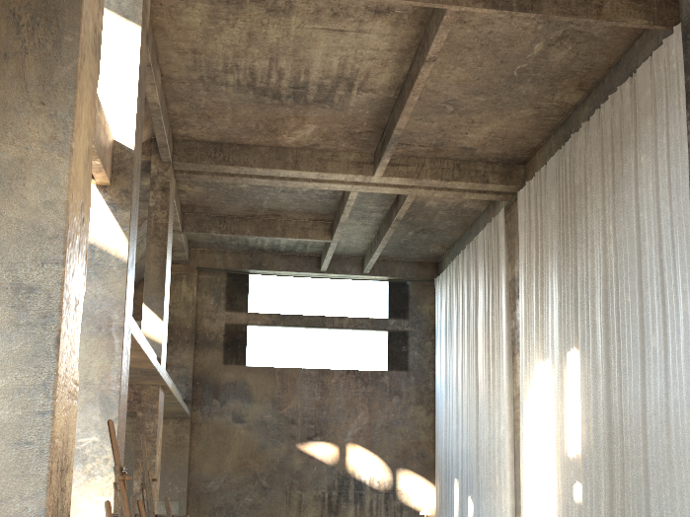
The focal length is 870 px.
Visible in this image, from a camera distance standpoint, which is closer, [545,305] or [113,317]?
[113,317]

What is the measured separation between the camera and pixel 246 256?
28772 millimetres

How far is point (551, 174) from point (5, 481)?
15.6 m

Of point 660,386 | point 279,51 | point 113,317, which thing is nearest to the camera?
point 113,317

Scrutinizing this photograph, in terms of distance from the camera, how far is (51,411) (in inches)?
176

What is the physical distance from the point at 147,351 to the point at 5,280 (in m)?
9.96

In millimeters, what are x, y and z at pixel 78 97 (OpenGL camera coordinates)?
(-1465, 877, -4956)

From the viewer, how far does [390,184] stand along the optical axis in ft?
68.7

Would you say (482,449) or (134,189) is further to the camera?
(482,449)

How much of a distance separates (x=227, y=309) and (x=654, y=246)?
17.6 metres

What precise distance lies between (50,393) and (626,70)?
13309 millimetres

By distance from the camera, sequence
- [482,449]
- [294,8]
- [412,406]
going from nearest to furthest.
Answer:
[294,8] < [482,449] < [412,406]

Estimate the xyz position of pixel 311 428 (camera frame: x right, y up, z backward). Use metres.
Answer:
(-1.10, -5.54, -27.89)

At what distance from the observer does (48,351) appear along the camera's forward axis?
4.54m

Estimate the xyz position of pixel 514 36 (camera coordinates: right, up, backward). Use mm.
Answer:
(2884, 3744, -15114)

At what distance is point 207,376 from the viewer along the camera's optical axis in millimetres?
27926

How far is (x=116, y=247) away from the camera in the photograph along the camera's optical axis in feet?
38.3

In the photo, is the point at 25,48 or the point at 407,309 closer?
the point at 25,48

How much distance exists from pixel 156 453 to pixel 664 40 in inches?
488

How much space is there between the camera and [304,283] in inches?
2292

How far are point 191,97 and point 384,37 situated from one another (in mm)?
4494

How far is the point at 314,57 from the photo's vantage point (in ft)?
52.7

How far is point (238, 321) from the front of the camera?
28510 millimetres
